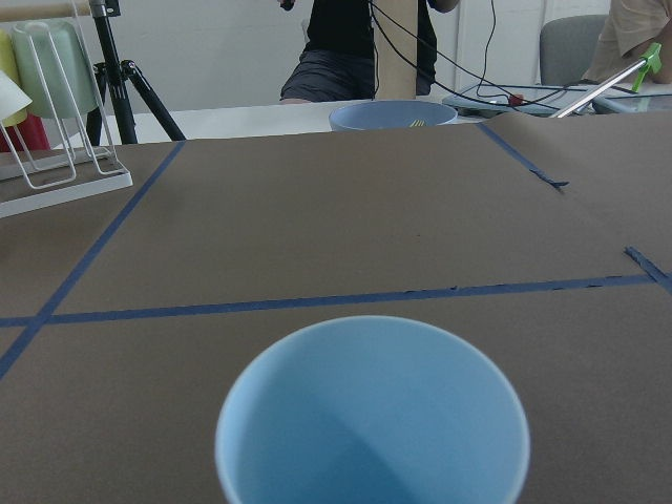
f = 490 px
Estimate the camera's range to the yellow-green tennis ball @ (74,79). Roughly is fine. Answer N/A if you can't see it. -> N/A
Find any cup. Give the pixel, then the depth in meters. Answer N/A if you can't see it. -> (373,413), 0.19 metres
